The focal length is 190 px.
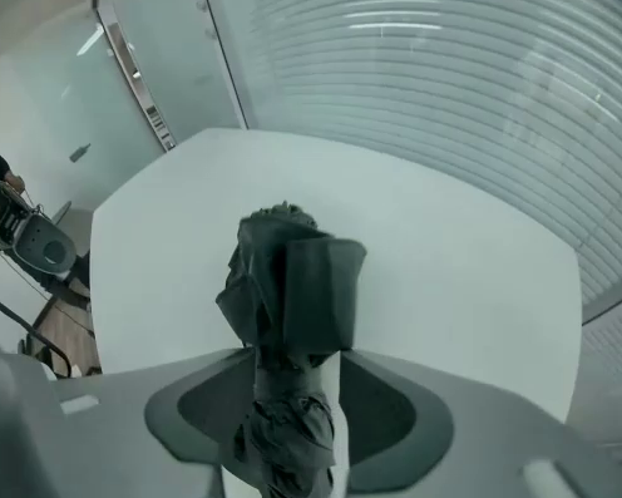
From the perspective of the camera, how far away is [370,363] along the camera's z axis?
83mm

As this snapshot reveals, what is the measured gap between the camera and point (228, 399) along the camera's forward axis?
0.259 feet

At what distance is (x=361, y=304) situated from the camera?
0.200 meters

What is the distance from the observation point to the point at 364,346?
0.175 metres

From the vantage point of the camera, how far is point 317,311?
9.5 centimetres

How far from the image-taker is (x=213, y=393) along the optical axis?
0.067m

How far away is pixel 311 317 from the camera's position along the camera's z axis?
0.095 m

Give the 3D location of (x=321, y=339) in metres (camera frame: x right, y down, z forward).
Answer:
(0.006, 0.049, 0.096)

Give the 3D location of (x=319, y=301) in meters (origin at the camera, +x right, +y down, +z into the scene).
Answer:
(0.004, 0.027, 0.095)

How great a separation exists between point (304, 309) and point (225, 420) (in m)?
0.078

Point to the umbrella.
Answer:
[290, 306]

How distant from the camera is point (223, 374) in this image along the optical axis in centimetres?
7.4
